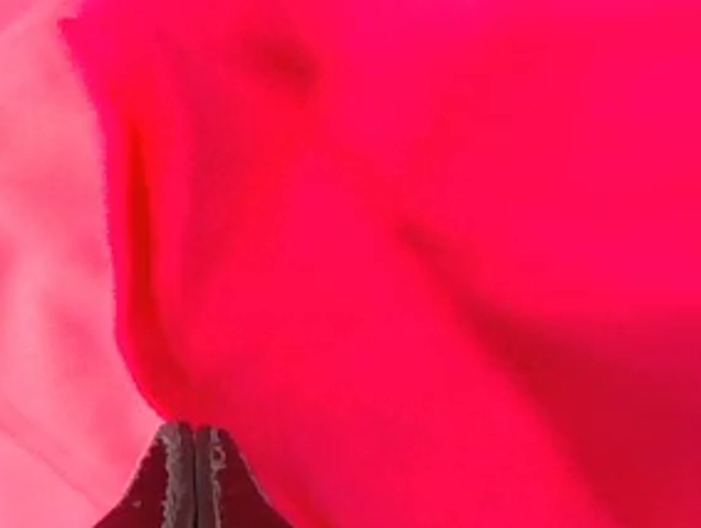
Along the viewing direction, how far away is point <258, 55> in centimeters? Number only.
18.6

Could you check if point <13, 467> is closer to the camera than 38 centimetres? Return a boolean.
True

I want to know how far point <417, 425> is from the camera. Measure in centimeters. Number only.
18.8

